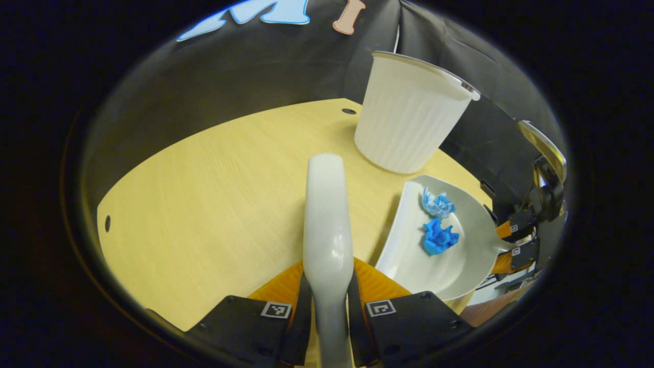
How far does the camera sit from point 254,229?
0.219 metres

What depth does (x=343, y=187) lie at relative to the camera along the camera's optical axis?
147 millimetres

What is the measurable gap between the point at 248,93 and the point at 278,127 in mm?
177

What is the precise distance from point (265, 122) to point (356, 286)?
0.509 meters

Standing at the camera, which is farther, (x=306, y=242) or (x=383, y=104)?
(x=383, y=104)

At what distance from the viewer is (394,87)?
0.224 meters

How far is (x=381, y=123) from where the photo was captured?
0.987ft

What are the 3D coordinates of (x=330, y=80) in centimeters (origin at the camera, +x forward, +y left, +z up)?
(59.4, -1.4, 54.8)

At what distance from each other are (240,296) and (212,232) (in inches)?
4.54

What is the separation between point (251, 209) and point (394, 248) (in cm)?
23.8

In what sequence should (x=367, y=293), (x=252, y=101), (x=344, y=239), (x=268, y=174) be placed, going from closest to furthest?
(x=367, y=293) < (x=344, y=239) < (x=268, y=174) < (x=252, y=101)

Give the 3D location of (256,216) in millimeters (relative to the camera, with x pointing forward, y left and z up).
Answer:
(235, 111, -52)

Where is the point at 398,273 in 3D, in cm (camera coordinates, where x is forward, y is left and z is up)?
(20.0, -10.9, -14.9)

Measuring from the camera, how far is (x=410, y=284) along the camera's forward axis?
186 millimetres

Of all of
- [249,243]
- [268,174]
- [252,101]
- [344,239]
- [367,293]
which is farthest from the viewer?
[252,101]

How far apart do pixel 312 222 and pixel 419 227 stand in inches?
9.36

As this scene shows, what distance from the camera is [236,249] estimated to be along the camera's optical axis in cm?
19.1

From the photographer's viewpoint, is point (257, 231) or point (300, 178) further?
point (300, 178)

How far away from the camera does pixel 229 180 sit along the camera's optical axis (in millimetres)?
271

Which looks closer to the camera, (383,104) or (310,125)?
(383,104)

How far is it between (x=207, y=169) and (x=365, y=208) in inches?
13.12

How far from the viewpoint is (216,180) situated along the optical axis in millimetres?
264

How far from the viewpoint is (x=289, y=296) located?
8.1cm
